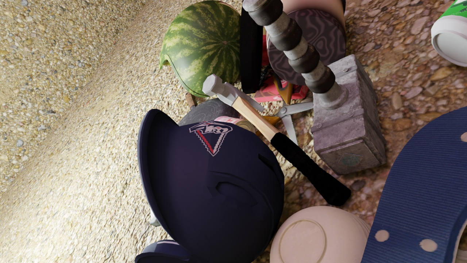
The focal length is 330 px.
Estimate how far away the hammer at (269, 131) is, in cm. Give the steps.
Edge pixels: (207, 77), (346, 200)
Real span across the line of sight ≈ 32.0 cm
Span in the image = sqrt((346 - 207)^2 + (200 - 77)^2) = 186 px
Depth = focal length * real span / span in the image = 330 * 32.0 / 186 = 56.8 cm
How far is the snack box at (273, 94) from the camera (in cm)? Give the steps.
Edge pixels: (255, 93), (307, 93)
Real span across the line of sight ≈ 11.4 cm
Span in the image = 307 - 255 = 52 px
Depth = focal length * real span / span in the image = 330 * 11.4 / 52 = 72.3 cm
